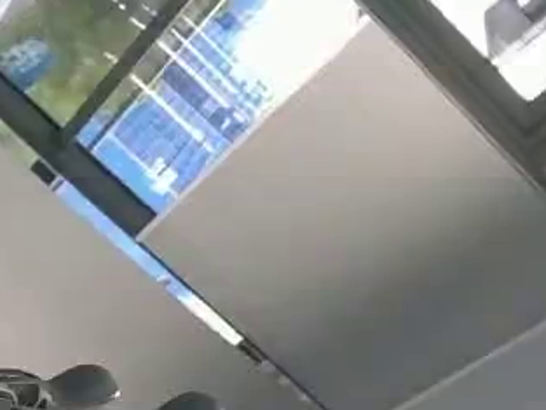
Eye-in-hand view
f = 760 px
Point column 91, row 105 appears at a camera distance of 2.95 m.
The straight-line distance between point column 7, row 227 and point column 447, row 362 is 1.89 m.
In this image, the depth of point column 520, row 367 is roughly 2.85 m.
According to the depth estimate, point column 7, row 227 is 3.10 m from the camera.
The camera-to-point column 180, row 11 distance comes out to 2.77 m.
